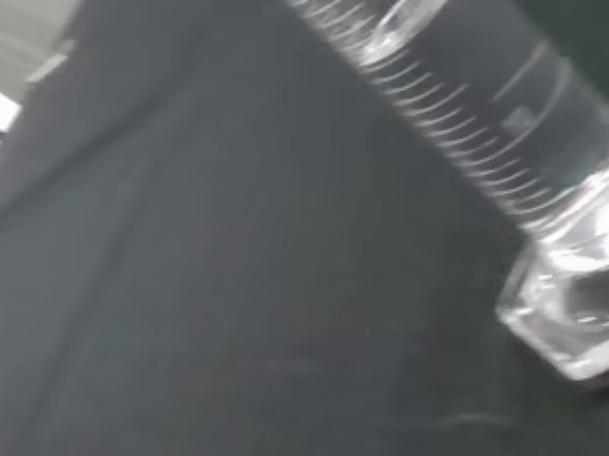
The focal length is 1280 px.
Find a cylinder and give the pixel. (460, 80)
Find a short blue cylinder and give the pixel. not in the image
